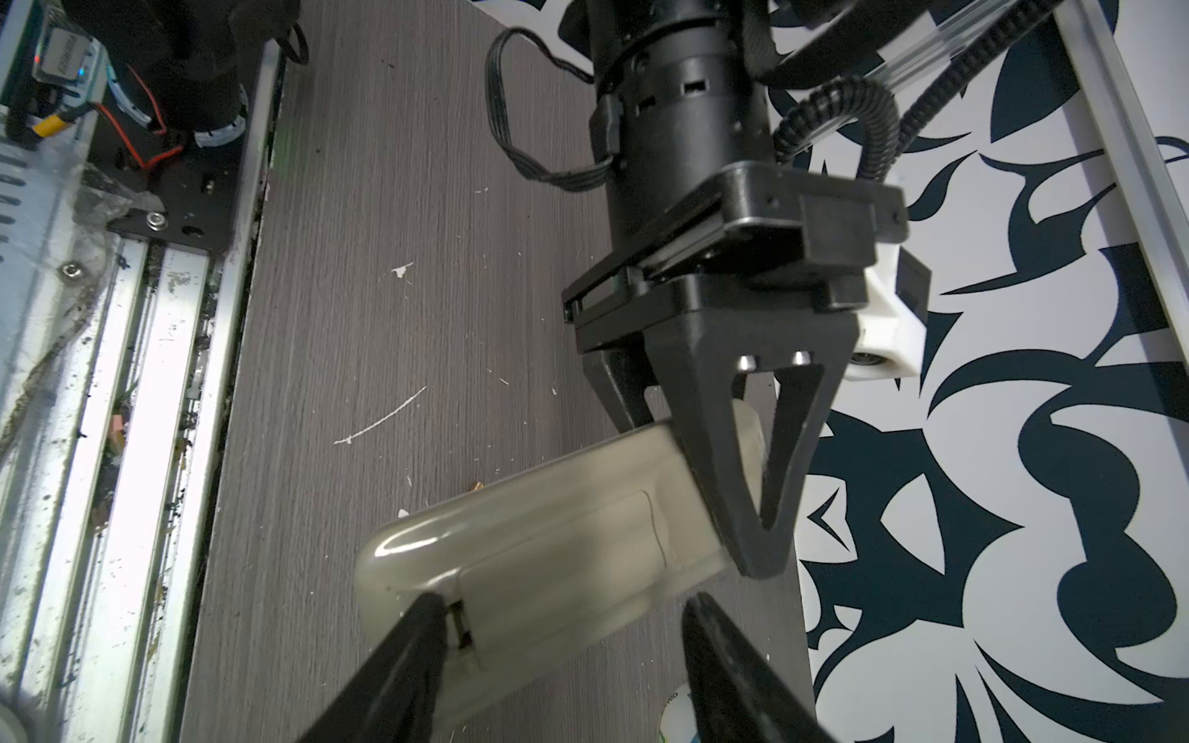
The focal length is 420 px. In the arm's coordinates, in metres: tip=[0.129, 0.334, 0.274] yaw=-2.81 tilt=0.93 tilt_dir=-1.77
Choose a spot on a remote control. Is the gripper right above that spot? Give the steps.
Remote control: at (547, 553)
Where the gripper would land: (536, 605)
Offset right in the picture: about 0.002 m
Offset up in the picture: about 0.012 m
Picture right, in the arm's axes = (cos(yaw), sin(yaw)) = (cos(-2.81), sin(-2.81)) = (-0.946, -0.326)
Picture up, in the arm's axes = (-sin(yaw), cos(yaw)) = (0.326, -0.946)
Move = offset right * picture right + offset up * picture up = 0.002 * (-0.946, -0.326) + 0.012 * (0.326, -0.946) = (0.002, -0.012) m
New position = tip + move = (0.129, 0.334) + (0.002, -0.012) = (0.131, 0.322) m
Distance to move = sqrt(0.002^2 + (-0.012)^2) = 0.012 m
Lined up (within 0.02 m)? 0.012 < 0.02, so yes
